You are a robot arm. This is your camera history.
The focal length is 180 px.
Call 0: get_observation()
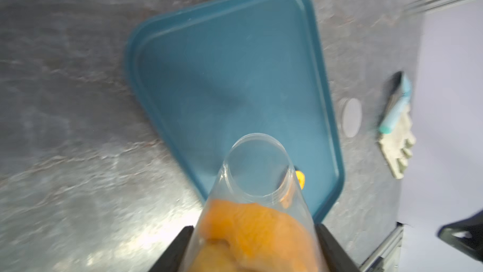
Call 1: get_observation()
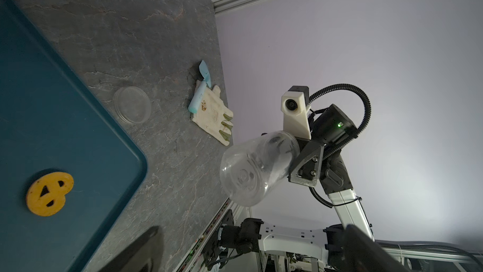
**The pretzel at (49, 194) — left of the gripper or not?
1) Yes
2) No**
1)

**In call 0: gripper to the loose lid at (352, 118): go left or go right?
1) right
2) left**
1)

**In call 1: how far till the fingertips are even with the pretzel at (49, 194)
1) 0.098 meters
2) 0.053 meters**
1)

